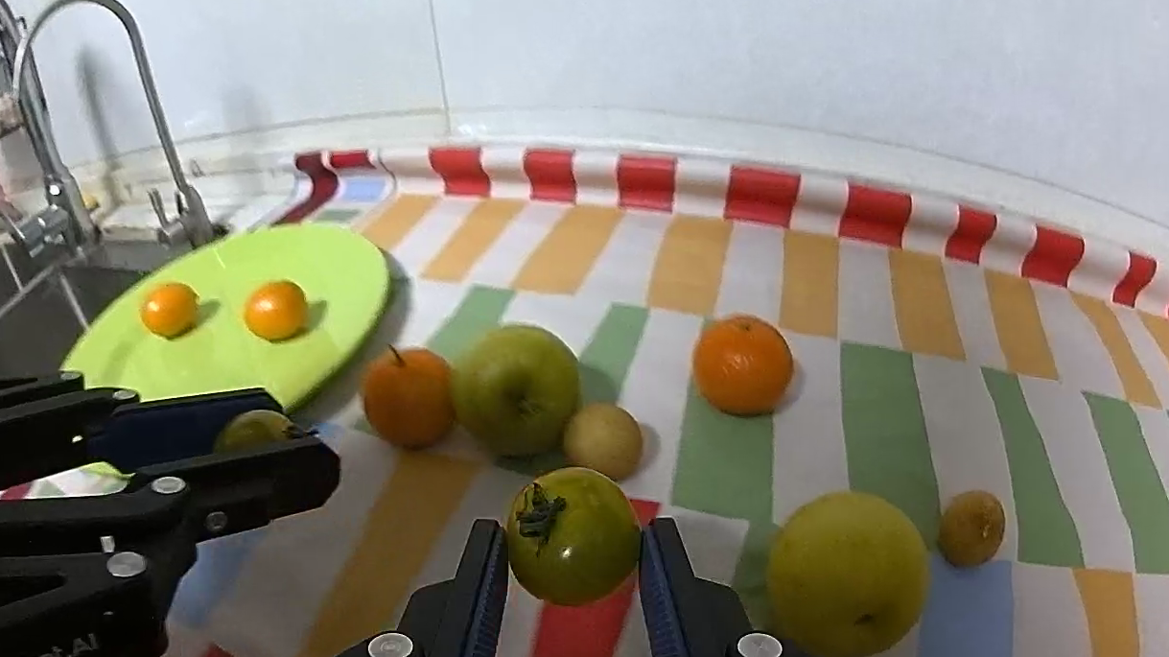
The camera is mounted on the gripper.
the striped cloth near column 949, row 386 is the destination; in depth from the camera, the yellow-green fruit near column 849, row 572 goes farther
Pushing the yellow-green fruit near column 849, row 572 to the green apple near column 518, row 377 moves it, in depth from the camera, farther
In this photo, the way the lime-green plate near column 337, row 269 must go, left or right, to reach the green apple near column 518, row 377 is right.
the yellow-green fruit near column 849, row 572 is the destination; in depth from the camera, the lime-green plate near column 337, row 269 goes closer
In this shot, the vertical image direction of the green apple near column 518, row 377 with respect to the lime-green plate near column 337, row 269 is down.
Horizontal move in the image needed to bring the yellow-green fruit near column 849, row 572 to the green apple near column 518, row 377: left.
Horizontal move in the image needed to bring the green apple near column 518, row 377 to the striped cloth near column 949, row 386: right.
